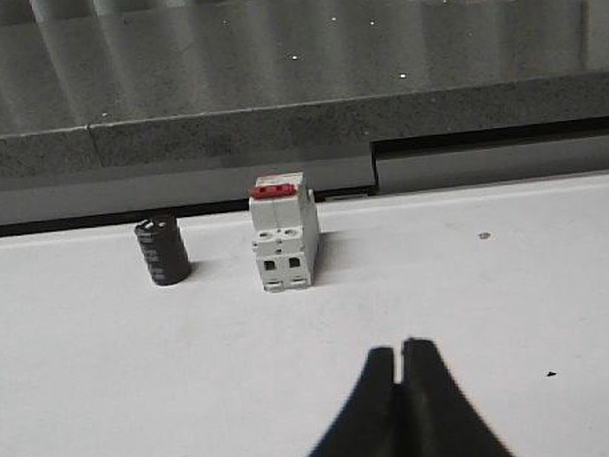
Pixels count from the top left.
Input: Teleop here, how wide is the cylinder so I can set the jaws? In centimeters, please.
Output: 2.8 cm
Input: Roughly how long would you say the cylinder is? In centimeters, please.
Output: 5.3 cm
